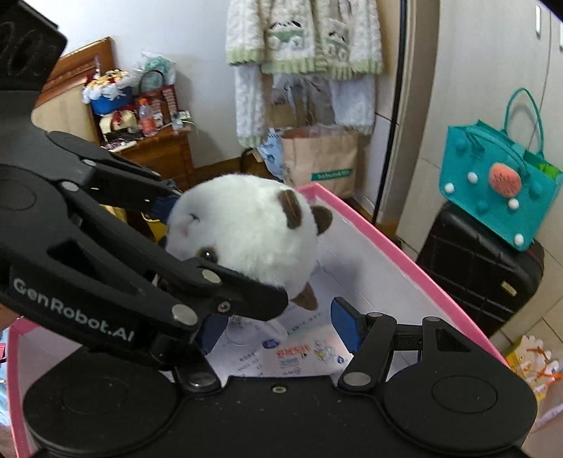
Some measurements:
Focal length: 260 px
Could you check if the pink box at <387, 243> is closer to the camera than 4 in? no
Guess how far the panda at <246, 226> is from the lens. About 4.1 in.
What distance separates the spot at pixel <324, 391> from the camera? It's roughly 2.1 in from the lens.
